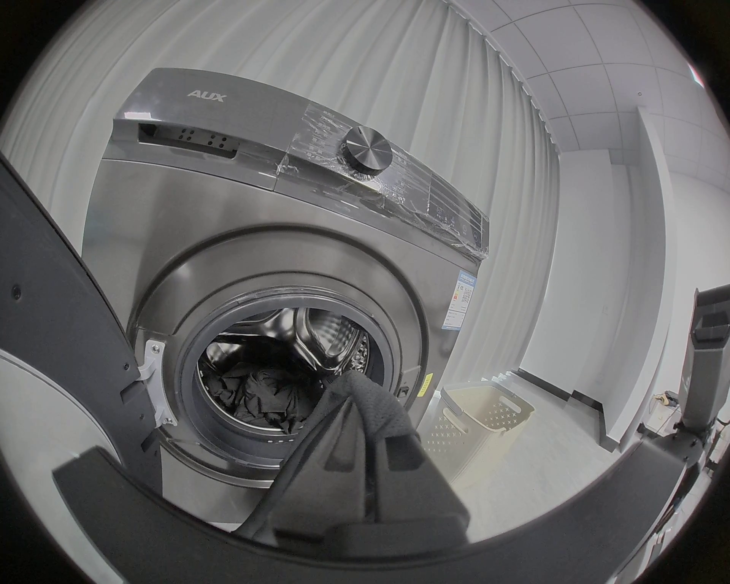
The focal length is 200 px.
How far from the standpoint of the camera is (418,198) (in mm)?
251

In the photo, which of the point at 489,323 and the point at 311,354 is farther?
the point at 489,323

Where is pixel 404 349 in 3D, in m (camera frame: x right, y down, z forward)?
(0.068, 0.100, 0.326)

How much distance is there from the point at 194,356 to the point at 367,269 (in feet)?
0.786

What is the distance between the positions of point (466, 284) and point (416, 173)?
0.223 meters

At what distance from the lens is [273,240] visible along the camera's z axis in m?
0.196

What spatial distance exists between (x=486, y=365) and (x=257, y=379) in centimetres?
167.1

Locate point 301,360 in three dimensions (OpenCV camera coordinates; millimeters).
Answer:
(-182, 201, 534)

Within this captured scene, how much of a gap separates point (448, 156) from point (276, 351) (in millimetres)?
1066

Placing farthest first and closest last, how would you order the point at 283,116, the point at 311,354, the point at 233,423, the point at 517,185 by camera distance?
the point at 517,185 > the point at 311,354 > the point at 233,423 > the point at 283,116

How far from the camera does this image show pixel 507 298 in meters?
1.278

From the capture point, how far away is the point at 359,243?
0.774ft

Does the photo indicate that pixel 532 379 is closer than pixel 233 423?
No

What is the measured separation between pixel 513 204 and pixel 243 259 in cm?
156.6

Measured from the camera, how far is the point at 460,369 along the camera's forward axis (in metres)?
1.214

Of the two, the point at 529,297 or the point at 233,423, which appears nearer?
the point at 233,423

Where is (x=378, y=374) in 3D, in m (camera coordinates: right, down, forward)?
(0.024, 0.146, 0.327)

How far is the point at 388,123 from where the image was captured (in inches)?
26.03

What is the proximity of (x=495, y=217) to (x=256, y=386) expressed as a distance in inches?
54.30

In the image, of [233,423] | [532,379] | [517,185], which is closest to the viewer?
[233,423]

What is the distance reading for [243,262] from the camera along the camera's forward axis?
0.188m

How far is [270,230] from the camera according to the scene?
0.192 m

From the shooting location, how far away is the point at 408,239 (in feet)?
0.867
